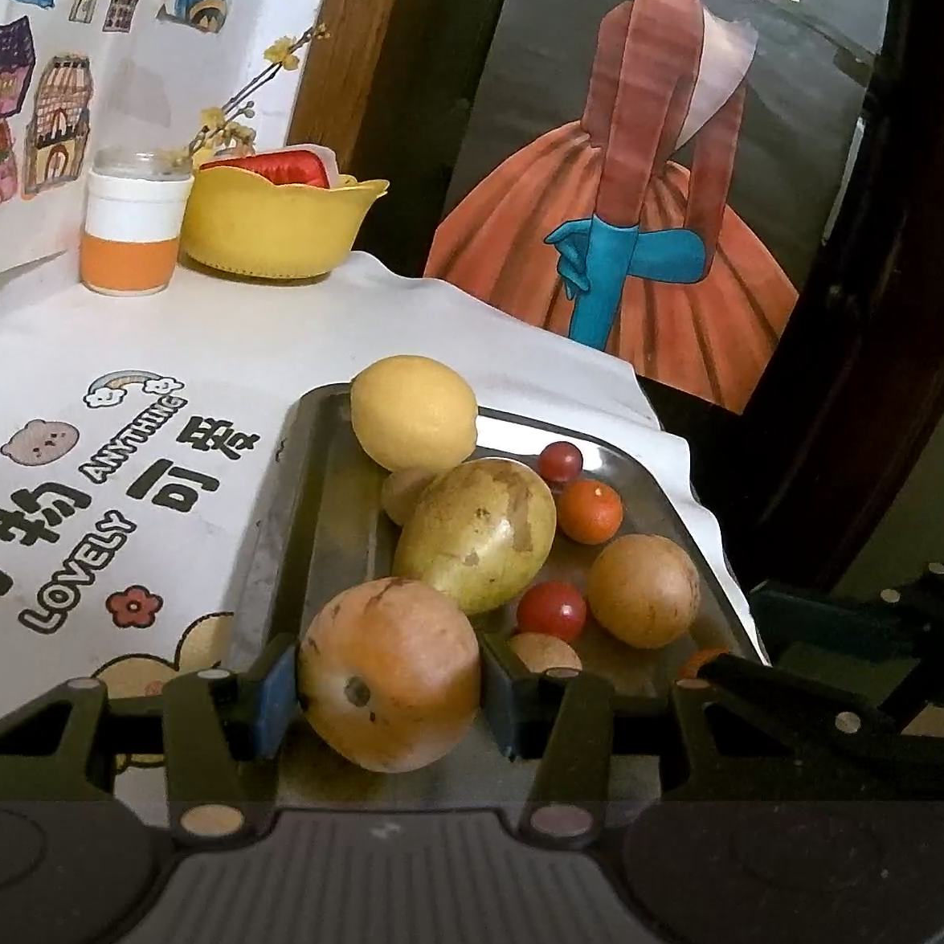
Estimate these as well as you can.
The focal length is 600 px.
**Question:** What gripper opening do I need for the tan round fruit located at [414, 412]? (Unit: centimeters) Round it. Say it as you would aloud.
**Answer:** six centimetres

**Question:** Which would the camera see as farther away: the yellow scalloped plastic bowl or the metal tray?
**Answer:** the yellow scalloped plastic bowl

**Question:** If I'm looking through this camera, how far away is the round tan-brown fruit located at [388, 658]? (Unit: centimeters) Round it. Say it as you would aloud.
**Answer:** thirteen centimetres

